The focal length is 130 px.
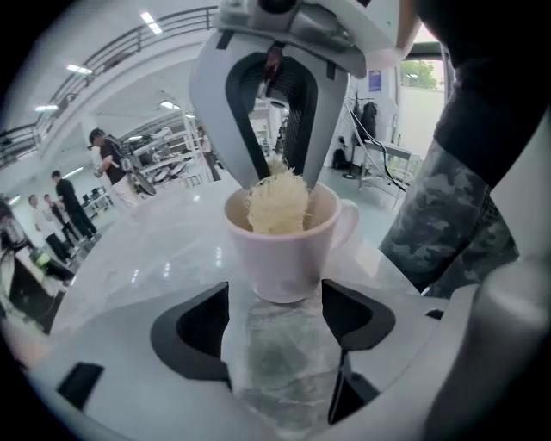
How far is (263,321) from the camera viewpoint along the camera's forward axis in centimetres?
9.8

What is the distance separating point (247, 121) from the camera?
0.065 m

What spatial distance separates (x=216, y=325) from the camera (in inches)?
1.83

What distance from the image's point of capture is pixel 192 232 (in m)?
0.207

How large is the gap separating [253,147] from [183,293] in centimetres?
16.3

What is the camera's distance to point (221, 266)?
0.148m

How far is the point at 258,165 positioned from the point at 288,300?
0.106 meters

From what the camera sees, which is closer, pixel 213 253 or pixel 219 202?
pixel 213 253

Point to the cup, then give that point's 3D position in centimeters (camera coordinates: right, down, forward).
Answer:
(284, 250), at (0.5, 1.8, 7.4)

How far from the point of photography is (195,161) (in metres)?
2.234

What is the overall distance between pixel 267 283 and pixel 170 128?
306.8 cm

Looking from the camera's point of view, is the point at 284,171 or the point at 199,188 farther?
the point at 199,188

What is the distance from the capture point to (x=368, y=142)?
1504 mm

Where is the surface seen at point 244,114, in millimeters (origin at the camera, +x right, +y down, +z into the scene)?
(-19, -61, 63)

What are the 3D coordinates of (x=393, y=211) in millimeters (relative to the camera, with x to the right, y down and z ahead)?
(1584, -107, 1423)

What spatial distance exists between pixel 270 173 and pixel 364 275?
0.146 m

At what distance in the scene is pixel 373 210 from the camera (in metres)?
1.467

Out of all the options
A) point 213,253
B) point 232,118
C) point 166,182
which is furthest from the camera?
point 166,182
